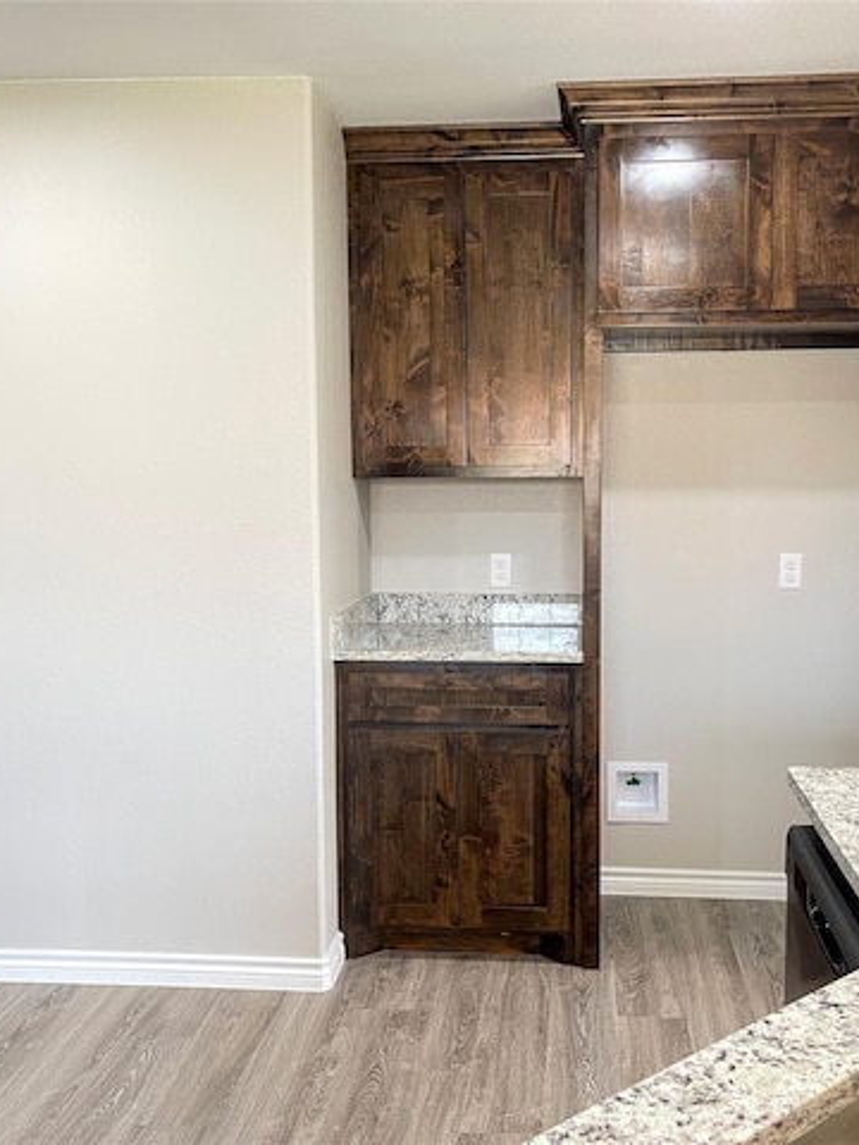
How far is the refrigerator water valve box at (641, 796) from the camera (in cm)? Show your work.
Opposite edges: (606, 791), (668, 791)
True span ≈ 21.0 cm
Span in the image = 668 − 606 = 62 px
Focal length ≈ 1020 px
Depth = focal length × true span ÷ span in the image = 1020 × 21.0 ÷ 62 = 345.5 cm
